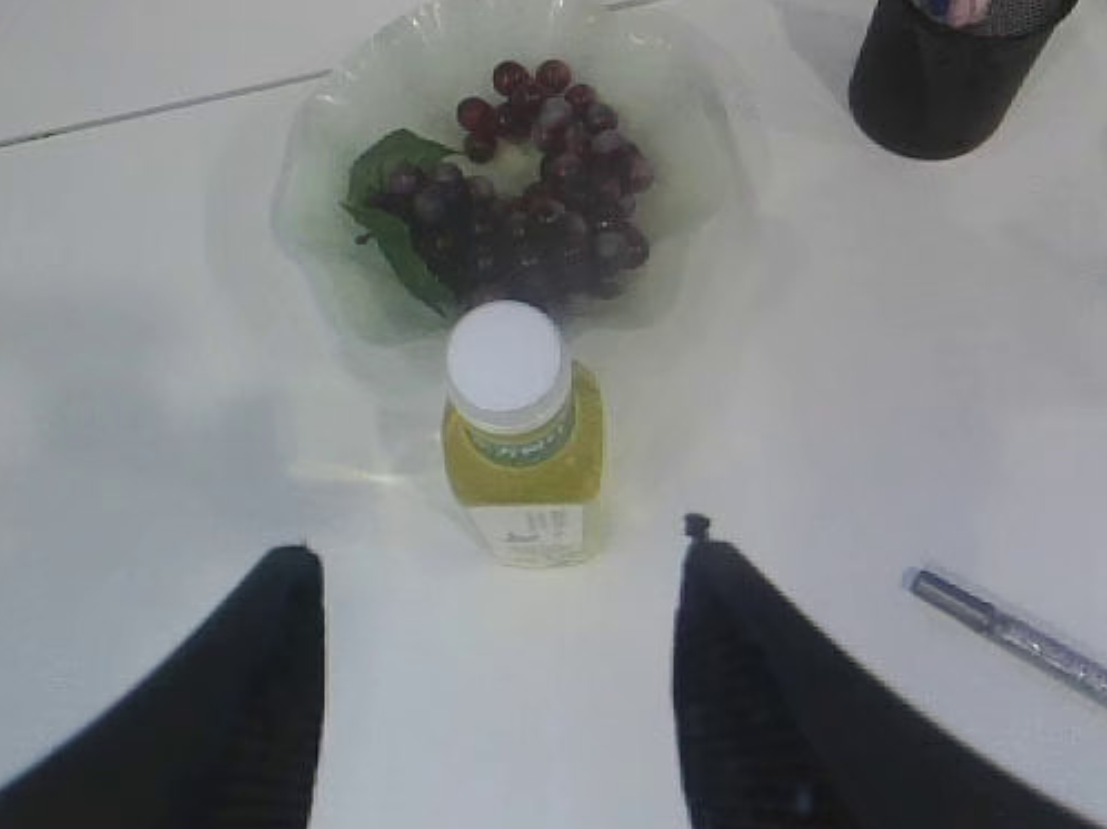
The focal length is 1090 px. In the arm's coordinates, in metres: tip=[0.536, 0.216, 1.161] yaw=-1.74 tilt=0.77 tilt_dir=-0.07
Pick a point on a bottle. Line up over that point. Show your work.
Bottle: at (523, 427)
Going straight down, the gripper lands at: (574, 760)
Offset right in the picture ≈ -0.010 m
Offset up in the picture ≈ 0.092 m
Picture right, in the arm's axes = (cos(yaw), sin(yaw)) = (cos(-1.74), sin(-1.74)) = (-0.168, -0.986)
Picture up, in the arm's axes = (-sin(yaw), cos(yaw)) = (0.986, -0.168)
Move = offset right · picture right + offset up · picture up = -0.010 · (-0.168, -0.986) + 0.092 · (0.986, -0.168) = (0.092, -0.006) m
New position = tip + move = (0.536, 0.216) + (0.092, -0.006) = (0.628, 0.210) m
Length of the move = √(0.092² + (-0.006)²) = 0.092 m
Lined up before moving (within 0.02 m)? 0.092 ≥ 0.02, so no
